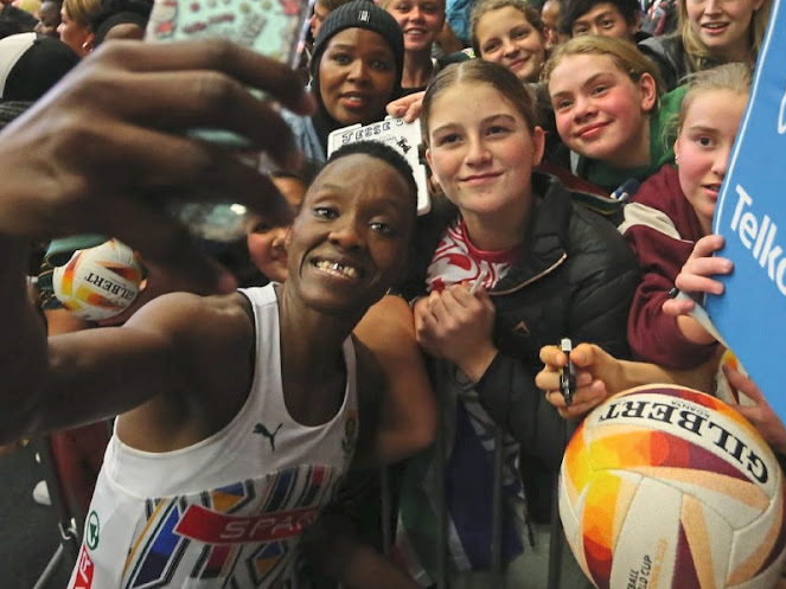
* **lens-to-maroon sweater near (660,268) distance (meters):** 1.67
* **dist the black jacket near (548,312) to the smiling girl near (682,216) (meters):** 0.25
